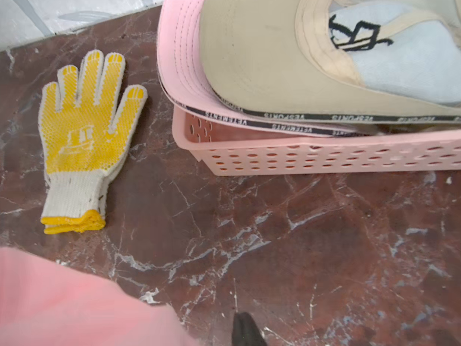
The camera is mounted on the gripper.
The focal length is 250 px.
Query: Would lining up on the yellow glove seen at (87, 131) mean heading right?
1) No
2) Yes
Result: 1
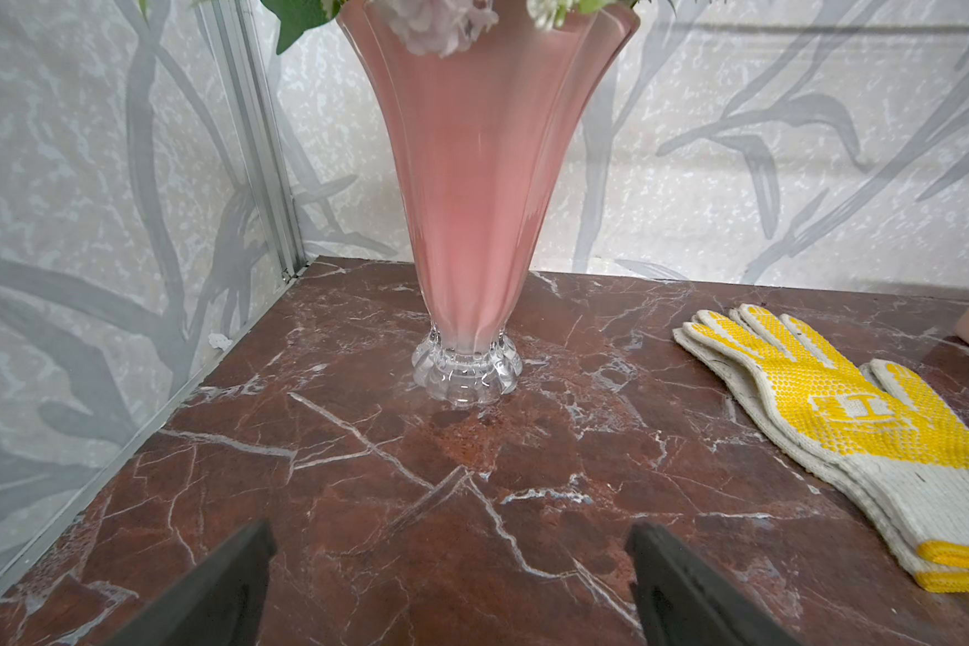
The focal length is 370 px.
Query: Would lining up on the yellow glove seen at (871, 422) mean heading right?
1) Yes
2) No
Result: 1
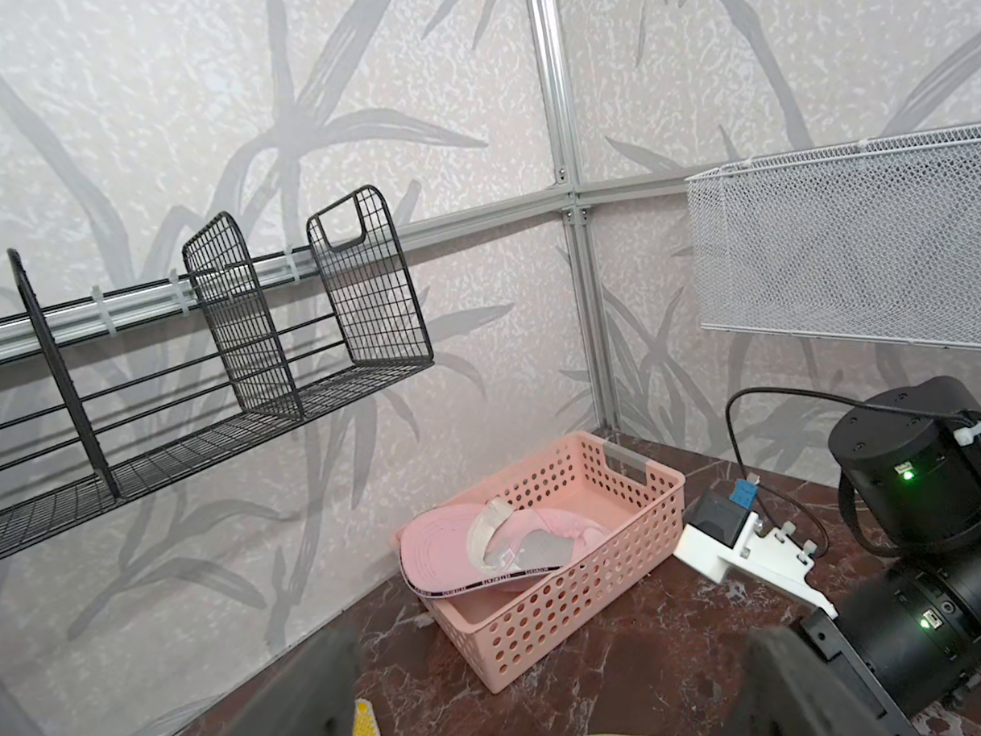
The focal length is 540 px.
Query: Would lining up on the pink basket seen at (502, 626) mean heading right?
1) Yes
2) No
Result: 2
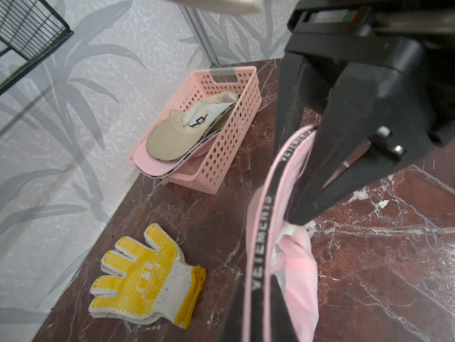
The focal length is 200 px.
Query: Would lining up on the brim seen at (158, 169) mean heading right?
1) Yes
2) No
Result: 2
